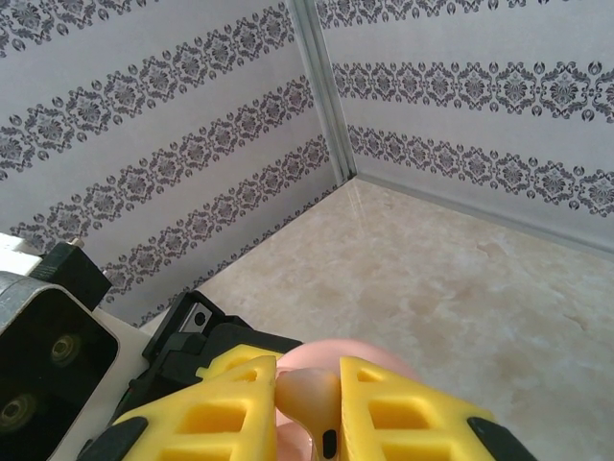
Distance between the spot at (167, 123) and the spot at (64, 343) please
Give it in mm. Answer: ~611 millimeters
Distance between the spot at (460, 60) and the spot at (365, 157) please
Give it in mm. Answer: ~328 millimeters
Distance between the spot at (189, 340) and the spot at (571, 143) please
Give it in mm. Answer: ~540 millimeters
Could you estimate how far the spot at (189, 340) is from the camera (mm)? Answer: ~143 millimeters
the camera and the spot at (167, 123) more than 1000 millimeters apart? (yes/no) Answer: No
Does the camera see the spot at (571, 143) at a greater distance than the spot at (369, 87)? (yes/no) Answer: No
